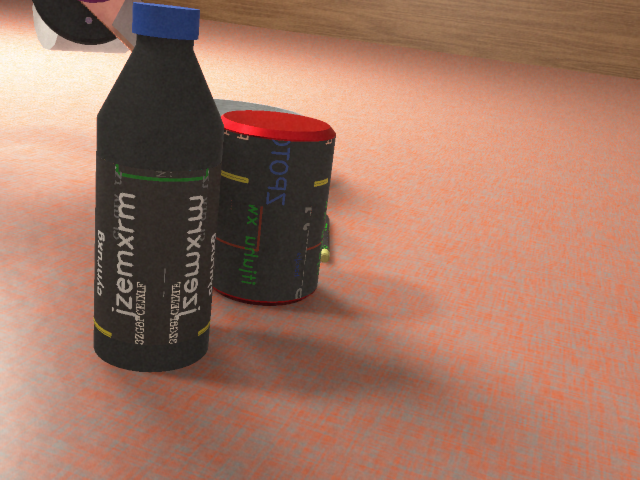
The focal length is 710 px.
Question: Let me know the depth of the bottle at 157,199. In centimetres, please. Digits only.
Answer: 32.0

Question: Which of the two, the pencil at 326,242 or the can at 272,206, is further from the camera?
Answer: pencil

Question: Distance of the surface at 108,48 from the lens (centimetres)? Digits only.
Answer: 68.4

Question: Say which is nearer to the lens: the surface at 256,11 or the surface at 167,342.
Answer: surface at 167,342

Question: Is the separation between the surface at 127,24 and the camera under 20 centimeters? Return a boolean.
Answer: false

